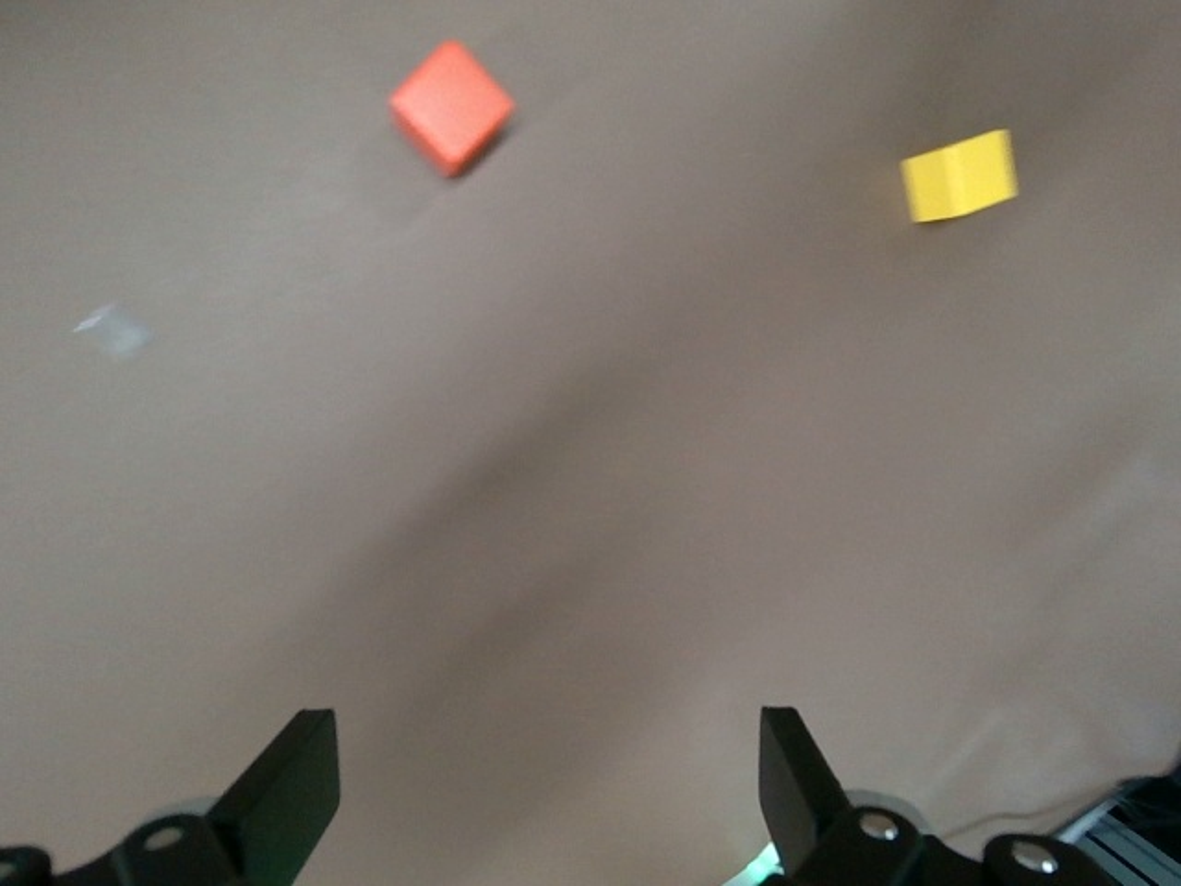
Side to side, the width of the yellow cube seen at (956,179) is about 52 mm.
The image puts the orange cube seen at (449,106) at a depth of 417 mm.
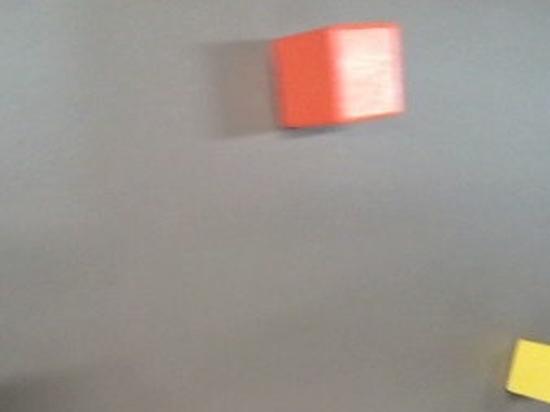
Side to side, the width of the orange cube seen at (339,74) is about 48 mm.
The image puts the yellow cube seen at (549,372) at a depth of 560 mm.
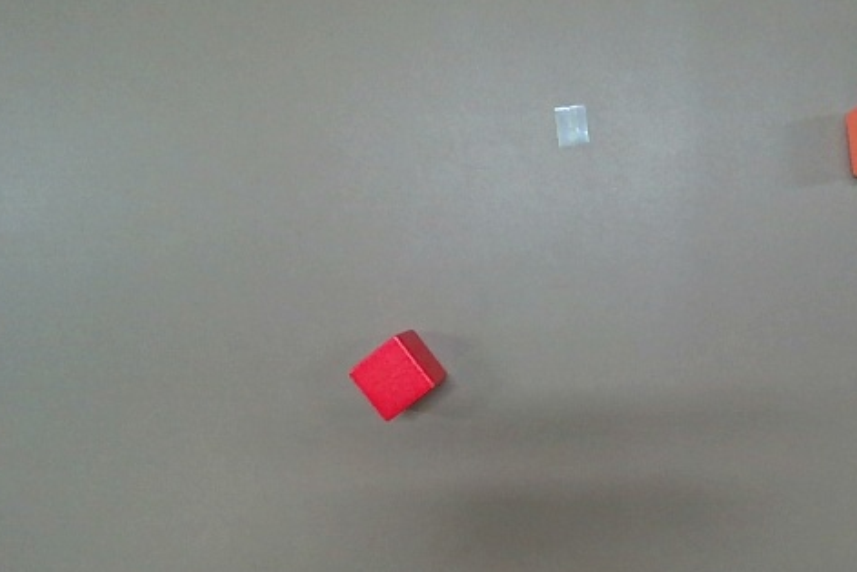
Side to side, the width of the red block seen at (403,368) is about 59 mm.
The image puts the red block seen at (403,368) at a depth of 528 mm.
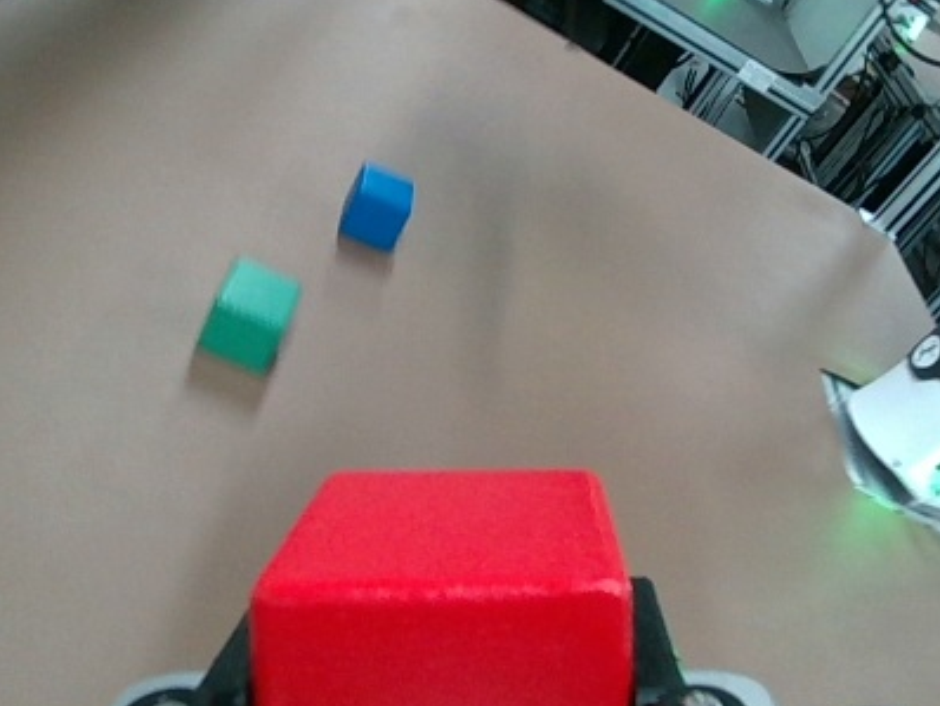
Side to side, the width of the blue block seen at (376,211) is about 56 mm.
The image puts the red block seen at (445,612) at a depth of 113 mm.
